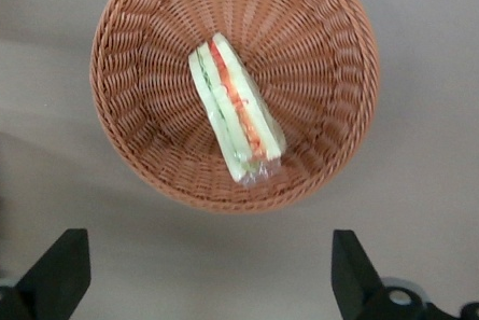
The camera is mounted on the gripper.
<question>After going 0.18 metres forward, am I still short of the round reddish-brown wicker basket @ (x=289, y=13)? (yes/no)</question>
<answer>Yes</answer>
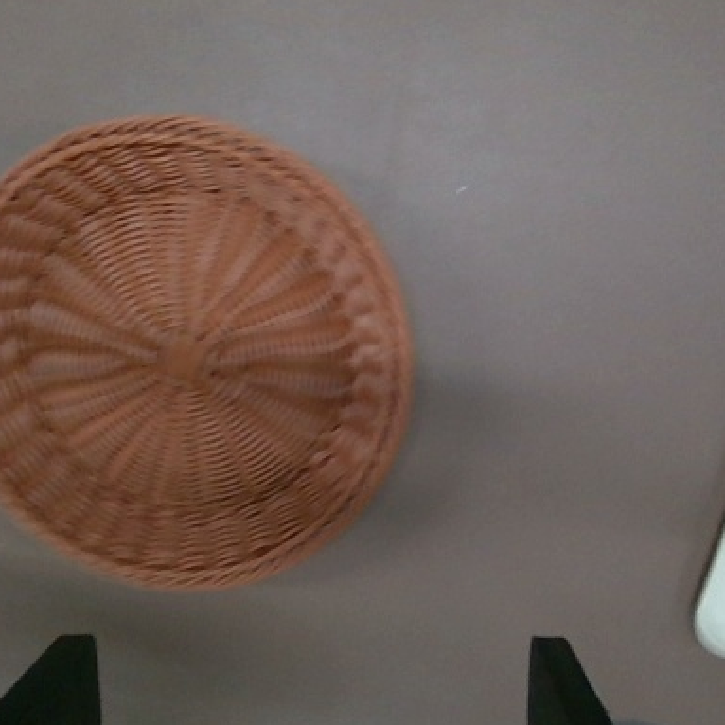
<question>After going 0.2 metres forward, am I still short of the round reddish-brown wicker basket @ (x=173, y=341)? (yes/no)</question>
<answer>Yes</answer>
